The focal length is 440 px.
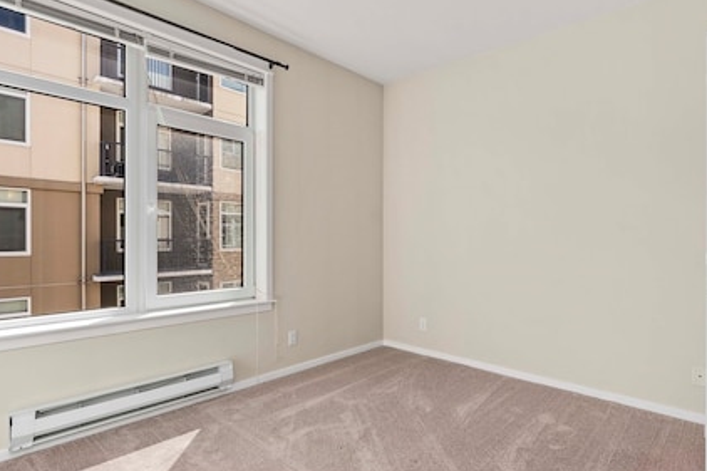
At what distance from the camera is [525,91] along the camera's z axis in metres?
3.65

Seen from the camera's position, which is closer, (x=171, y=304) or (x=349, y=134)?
(x=171, y=304)

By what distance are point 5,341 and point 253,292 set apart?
1664mm

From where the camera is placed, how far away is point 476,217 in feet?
12.9

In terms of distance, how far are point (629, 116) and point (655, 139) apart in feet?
0.80

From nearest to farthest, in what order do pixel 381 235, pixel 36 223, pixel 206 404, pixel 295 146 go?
1. pixel 36 223
2. pixel 206 404
3. pixel 295 146
4. pixel 381 235

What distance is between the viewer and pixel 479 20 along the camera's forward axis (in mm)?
3358

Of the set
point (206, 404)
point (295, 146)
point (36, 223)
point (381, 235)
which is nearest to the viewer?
point (36, 223)

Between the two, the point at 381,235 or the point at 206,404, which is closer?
the point at 206,404

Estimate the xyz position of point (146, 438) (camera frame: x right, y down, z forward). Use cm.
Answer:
(-120, 118, 246)

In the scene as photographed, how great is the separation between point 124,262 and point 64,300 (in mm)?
402

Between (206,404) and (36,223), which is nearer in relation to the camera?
(36,223)

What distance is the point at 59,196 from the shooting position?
2.57 meters

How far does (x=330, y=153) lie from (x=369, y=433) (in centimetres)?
246

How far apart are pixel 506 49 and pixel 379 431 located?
317cm

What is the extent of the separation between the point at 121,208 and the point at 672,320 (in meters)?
3.66

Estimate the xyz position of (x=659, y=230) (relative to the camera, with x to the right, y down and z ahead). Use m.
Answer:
(2.04, -0.03, 3.00)

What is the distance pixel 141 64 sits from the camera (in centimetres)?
288

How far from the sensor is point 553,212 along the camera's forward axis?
3476mm

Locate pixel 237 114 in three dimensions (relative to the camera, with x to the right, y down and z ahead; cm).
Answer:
(-92, -94, 347)

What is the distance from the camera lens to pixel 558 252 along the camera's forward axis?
3.44 meters

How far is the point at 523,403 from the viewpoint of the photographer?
308 centimetres

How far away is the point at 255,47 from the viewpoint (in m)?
3.45
